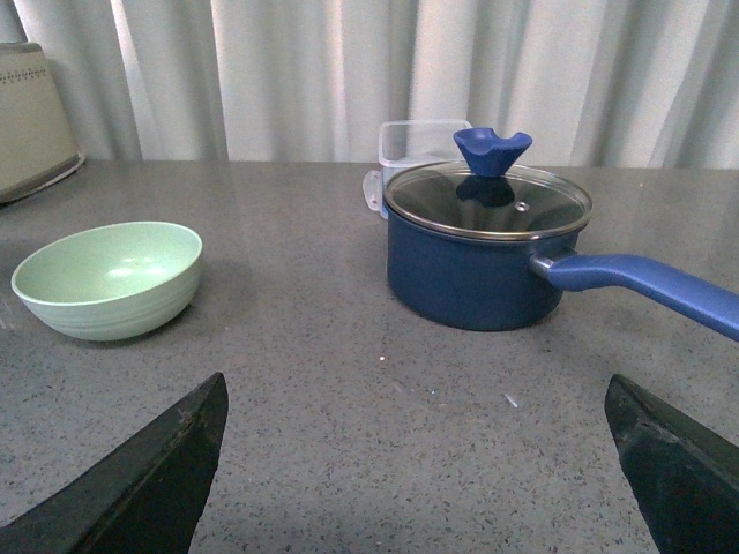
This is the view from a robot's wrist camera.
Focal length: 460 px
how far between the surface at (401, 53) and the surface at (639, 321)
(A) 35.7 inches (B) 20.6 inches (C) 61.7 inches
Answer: (B)
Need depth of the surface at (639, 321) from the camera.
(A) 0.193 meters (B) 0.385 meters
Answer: (B)
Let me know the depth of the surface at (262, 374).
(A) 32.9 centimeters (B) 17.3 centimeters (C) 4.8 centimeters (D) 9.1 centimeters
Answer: (A)
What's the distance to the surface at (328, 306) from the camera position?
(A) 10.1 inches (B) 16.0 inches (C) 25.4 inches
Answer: (B)
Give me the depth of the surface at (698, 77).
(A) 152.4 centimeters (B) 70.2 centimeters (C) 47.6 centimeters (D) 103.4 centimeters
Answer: (B)
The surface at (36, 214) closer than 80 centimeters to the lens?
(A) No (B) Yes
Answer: (B)
